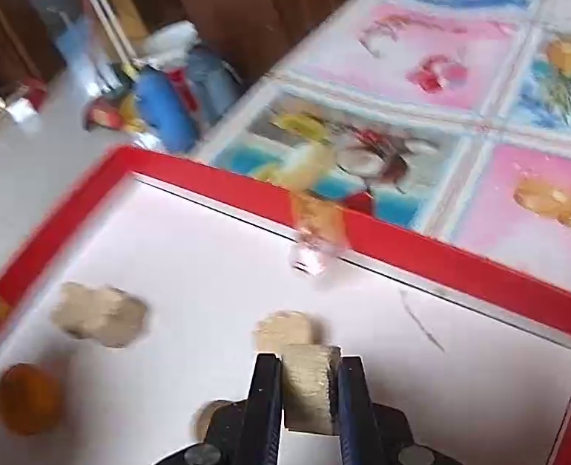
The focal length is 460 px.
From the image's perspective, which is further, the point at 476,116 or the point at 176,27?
the point at 176,27

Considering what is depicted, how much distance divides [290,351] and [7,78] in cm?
407.2

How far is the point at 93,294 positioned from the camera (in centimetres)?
19.4

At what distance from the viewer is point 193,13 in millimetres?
1512

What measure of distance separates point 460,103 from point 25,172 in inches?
96.57

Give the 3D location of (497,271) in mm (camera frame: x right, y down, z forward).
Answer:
(71, 13, 142)

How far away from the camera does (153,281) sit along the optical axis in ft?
0.699

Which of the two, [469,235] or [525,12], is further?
[525,12]

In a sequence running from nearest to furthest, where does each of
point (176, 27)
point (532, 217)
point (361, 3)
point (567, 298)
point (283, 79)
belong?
point (567, 298)
point (532, 217)
point (283, 79)
point (361, 3)
point (176, 27)

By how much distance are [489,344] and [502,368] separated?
0.034 feet

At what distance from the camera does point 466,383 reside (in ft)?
0.474

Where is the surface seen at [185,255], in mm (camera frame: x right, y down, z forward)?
(-48, 11, 218)

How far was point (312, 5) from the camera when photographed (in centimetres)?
132.3

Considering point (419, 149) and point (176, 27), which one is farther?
point (176, 27)

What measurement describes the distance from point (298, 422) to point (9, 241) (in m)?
2.061

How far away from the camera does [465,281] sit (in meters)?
0.155

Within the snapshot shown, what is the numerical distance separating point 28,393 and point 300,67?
0.260 metres

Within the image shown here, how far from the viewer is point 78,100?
2549 mm

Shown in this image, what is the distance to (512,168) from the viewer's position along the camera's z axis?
205 millimetres

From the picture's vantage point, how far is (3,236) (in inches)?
71.16

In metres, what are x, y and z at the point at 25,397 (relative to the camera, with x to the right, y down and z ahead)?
(-0.111, 0.068, 0.162)

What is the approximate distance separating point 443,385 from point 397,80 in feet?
0.676

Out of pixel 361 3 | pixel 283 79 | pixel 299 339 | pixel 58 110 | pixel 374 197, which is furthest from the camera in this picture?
pixel 58 110
